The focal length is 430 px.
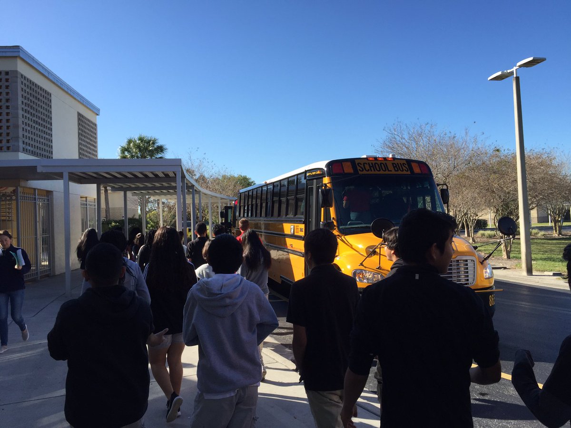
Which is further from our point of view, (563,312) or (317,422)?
(563,312)

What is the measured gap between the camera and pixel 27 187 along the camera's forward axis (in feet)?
44.4

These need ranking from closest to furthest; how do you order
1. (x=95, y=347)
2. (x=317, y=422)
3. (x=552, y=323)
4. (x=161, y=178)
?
(x=95, y=347) < (x=317, y=422) < (x=552, y=323) < (x=161, y=178)

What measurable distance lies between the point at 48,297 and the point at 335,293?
10.3m

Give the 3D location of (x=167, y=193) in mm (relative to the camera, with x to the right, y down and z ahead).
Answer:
(-5284, -929, 19281)

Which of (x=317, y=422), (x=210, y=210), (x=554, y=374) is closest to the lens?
(x=554, y=374)

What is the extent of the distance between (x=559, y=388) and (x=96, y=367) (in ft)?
7.79

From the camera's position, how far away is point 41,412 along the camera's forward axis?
451 centimetres

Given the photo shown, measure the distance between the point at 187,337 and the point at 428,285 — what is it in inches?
63.6

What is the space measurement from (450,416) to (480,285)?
5028 millimetres

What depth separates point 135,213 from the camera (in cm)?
3503

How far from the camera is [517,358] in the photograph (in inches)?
79.7

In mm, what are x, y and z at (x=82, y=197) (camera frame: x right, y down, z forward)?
(-8520, -707, 18000)

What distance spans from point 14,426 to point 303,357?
3222 mm

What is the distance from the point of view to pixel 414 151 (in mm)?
22000

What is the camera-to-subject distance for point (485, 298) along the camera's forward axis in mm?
6355

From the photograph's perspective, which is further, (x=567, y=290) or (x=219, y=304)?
(x=567, y=290)

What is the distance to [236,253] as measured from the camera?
2.93 metres

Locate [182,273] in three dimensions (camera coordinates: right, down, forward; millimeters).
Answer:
(-987, 575, 4137)

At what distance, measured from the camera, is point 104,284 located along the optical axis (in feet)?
8.61

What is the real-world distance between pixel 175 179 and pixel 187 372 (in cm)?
971

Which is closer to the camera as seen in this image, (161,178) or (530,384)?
(530,384)

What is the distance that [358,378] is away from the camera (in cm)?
218
